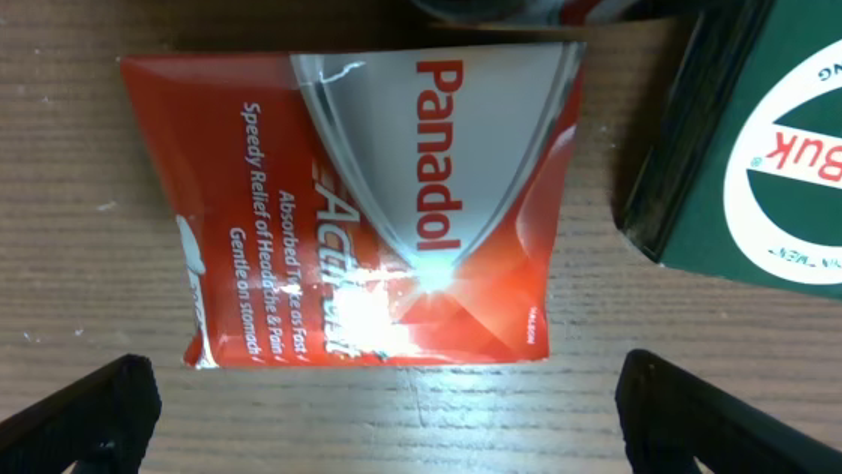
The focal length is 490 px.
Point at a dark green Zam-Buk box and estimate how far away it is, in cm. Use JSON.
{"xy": [737, 213], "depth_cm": 10.6}
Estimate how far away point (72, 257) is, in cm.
13.5
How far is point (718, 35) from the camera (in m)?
0.105
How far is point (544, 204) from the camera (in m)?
0.098
